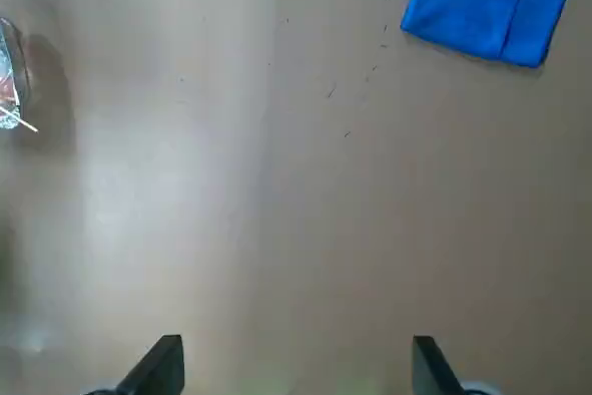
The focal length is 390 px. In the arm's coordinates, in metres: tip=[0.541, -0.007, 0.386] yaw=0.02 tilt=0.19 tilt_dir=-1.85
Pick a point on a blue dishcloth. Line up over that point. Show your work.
Blue dishcloth: pixel (491, 10)
Spot straight below the gripper: (332, 161)
Error right in the image ≈ 0.184 m
Error up in the image ≈ 0.178 m
Image right, in the arm's axes = (cos(yaw), sin(yaw)) = (cos(0.02), sin(0.02)) = (1.000, 0.020)
Image up, in the arm's axes = (-sin(yaw), cos(yaw)) = (-0.020, 1.000)
Move = error right · image right + error up · image up = 0.184 · (1.000, 0.020) + 0.178 · (-0.020, 1.000) = (0.180, 0.182) m
Target = tip + move = (0.541, -0.007) + (0.180, 0.182) = (0.721, 0.175) m
Distance to move = √(0.180² + 0.182²) = 0.256 m
Lined up before moving (within 0.02 m)? 0.256 ≥ 0.02, so no
